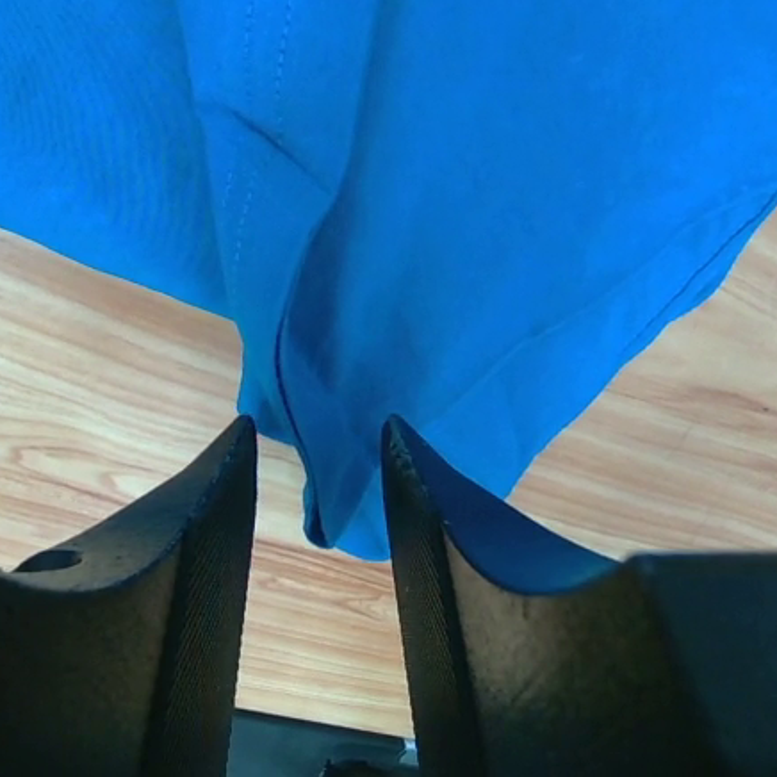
The off-center distance of the blue cloth @ <449, 154> from the gripper centerline is 2.7 cm right.
Projected onto the approach axis, the distance from the fingertips to the blue cloth @ <449, 154> comes to 4.4 cm.
